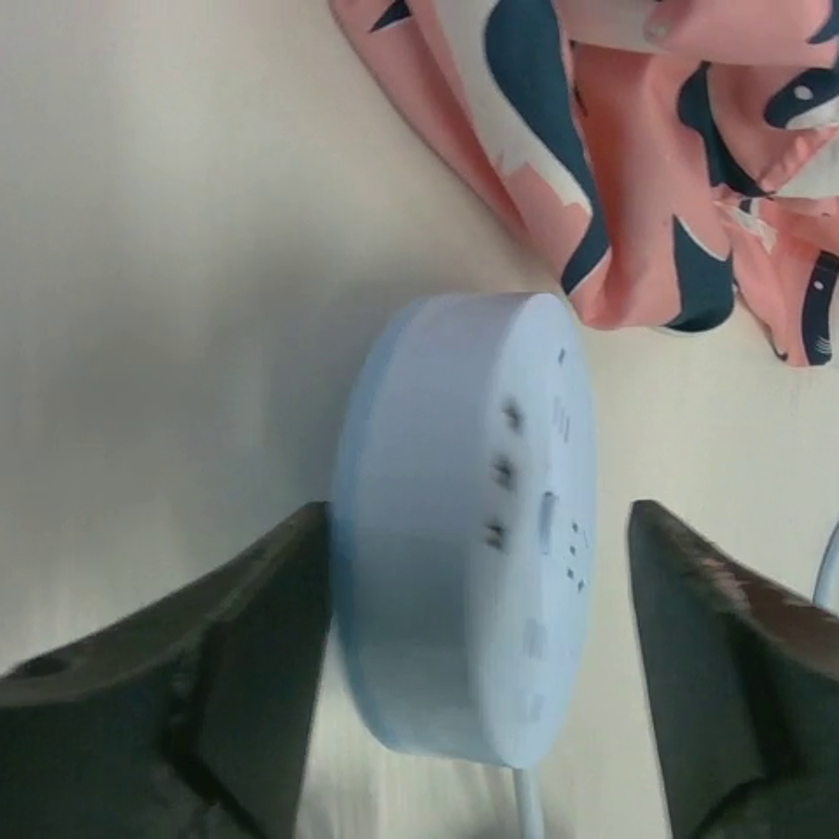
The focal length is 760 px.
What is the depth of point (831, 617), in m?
0.089
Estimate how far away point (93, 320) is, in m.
0.142
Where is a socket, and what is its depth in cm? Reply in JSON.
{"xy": [474, 542], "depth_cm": 12.7}
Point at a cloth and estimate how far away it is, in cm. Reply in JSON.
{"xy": [684, 158], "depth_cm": 19.8}
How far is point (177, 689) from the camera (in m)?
0.070
